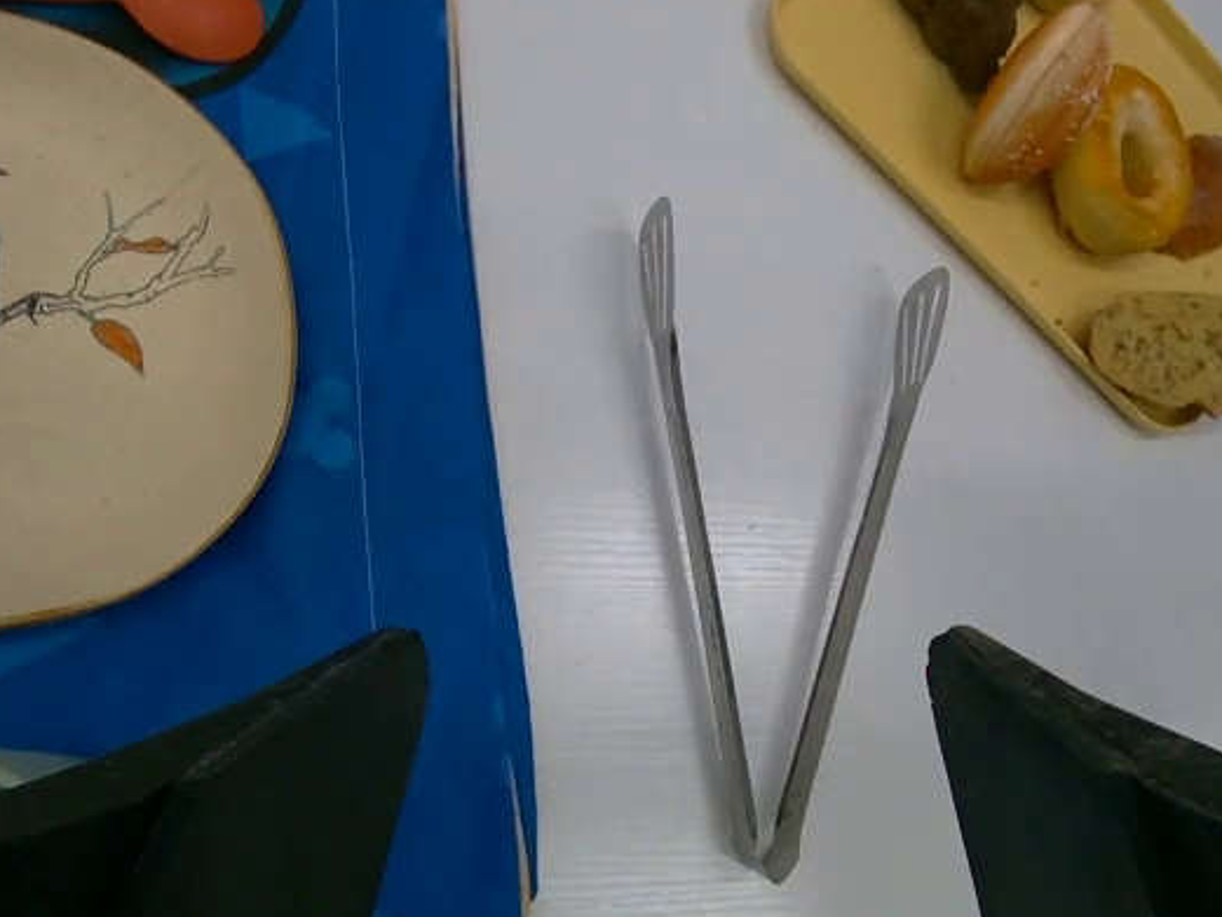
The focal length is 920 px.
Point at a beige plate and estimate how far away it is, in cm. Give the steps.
Position in the image: (125, 301)
Opposite edges: (125, 62), (125, 594)
Size in the image = 594 - 62 = 532 px
True size ≈ 17.9 cm
Distance from the camera = focal length · true size / size in the image = 920 · 17.9 / 532 = 31.0 cm
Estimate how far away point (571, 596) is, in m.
0.360
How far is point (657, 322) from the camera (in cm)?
38.5
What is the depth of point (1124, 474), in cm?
47.4
